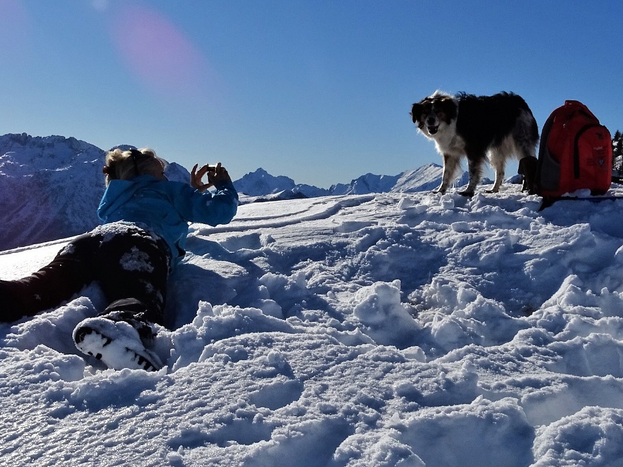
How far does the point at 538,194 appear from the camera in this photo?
15.6 ft

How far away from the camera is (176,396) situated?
1774 mm

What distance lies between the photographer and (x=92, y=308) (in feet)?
9.02

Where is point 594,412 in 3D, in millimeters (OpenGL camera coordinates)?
(877, -560, -1658)

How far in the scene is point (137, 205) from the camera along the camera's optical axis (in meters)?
3.71

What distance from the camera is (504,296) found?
119 inches

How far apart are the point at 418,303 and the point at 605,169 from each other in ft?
8.37

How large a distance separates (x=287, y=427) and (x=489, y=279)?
6.51 ft

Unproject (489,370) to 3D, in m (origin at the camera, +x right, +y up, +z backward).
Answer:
(0.70, -0.54, -2.07)

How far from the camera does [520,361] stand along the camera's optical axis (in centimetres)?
217

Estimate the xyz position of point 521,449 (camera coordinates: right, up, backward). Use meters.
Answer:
(0.63, -0.66, -1.60)

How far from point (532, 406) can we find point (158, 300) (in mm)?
1967

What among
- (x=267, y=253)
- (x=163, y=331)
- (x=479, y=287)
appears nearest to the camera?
(x=163, y=331)

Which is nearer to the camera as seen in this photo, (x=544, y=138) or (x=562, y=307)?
(x=562, y=307)

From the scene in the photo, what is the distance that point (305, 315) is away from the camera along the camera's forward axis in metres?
2.76

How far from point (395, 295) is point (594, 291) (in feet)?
3.56

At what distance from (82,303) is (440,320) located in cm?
189

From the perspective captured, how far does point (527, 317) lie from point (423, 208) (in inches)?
87.8

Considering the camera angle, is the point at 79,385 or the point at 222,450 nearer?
the point at 222,450

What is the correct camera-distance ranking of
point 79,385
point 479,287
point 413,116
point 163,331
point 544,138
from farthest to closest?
point 413,116 > point 544,138 > point 479,287 > point 163,331 > point 79,385

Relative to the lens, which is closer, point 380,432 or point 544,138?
point 380,432

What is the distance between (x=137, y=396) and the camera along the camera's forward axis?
179cm

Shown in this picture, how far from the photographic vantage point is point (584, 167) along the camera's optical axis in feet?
14.7
